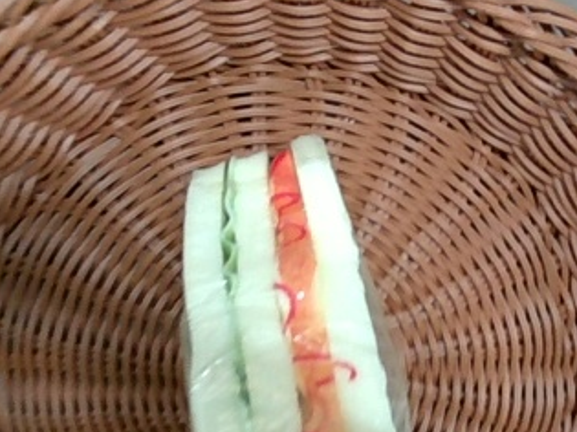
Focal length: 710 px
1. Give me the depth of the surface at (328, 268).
It's about 18.6 cm away.
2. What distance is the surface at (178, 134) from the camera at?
25.6 cm from the camera.
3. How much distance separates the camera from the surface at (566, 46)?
21.1 cm, roughly.
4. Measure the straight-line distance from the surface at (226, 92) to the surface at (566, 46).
roughly 11.4 cm
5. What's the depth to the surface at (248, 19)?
It's roughly 23.4 cm from the lens.
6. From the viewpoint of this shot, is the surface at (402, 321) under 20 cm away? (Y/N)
N
